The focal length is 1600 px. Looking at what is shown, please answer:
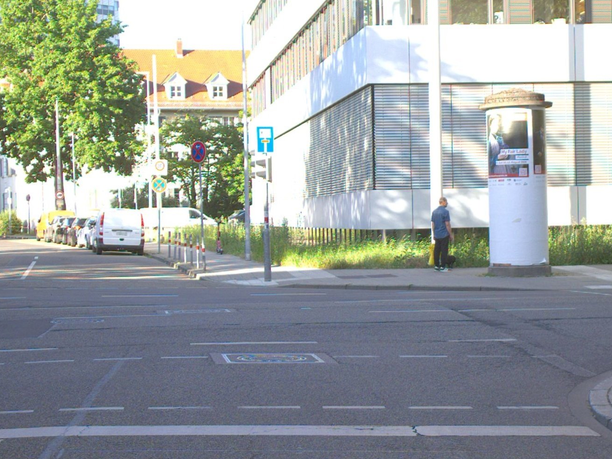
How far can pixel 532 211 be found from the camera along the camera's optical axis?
36086mm

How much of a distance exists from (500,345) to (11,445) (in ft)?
28.5

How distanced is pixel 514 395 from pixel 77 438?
433 centimetres

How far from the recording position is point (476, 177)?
4734 centimetres

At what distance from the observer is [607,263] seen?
3976 centimetres

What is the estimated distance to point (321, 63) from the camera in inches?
2531

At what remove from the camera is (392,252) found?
135 feet

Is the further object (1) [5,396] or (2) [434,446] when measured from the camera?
(1) [5,396]

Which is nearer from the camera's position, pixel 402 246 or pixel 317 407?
pixel 317 407

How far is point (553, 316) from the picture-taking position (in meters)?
22.9

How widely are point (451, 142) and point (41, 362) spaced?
2742 centimetres

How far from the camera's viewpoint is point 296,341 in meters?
19.0

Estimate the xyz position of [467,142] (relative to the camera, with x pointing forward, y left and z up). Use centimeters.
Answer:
(4730, -477, 256)

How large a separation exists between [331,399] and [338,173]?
45.6 metres

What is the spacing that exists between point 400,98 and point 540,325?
2628 centimetres

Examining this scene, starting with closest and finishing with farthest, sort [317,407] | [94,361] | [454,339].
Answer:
[317,407]
[94,361]
[454,339]

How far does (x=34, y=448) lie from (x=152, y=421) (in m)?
1.41

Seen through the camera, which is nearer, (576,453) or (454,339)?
(576,453)

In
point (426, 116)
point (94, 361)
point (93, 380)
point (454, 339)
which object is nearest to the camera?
point (93, 380)

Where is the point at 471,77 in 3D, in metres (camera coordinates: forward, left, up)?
(47.16, -4.88, 4.47)

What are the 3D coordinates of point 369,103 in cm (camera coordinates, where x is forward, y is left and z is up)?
(5057, -203, 396)

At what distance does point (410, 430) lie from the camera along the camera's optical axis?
38.1 feet

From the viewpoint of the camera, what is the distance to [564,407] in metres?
13.0
